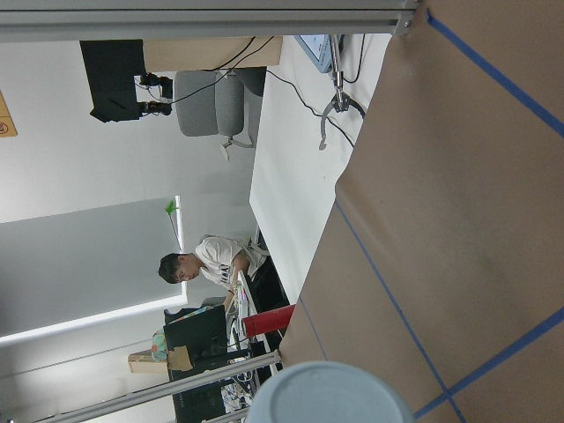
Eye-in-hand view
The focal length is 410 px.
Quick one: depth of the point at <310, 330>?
1.099 meters

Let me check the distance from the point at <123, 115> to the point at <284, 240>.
0.677 meters

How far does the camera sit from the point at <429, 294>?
0.606 meters

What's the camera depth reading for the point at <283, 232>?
1.483 meters

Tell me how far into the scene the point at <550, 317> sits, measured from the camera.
0.426 meters

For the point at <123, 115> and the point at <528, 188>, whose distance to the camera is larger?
the point at <123, 115>

